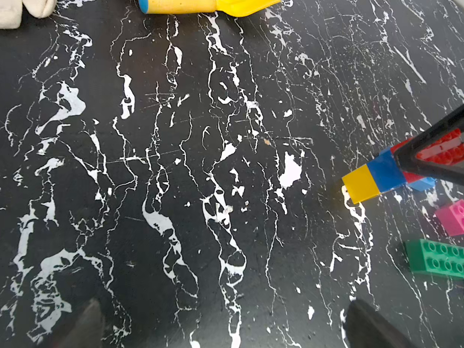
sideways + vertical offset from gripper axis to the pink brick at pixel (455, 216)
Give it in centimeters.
Right: 27.5 cm; down: 9.4 cm
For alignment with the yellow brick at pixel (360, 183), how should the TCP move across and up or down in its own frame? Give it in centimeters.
Right: 14.4 cm; down: 4.6 cm
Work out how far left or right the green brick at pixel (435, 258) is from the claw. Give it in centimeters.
Right: 22.5 cm
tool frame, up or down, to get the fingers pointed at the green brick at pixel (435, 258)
Down
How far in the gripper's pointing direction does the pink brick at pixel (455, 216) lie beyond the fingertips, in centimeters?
18.3 cm
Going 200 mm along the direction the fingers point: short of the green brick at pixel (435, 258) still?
No
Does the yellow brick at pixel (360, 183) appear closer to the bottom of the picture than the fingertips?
No
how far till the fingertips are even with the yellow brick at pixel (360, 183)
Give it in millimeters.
174 mm
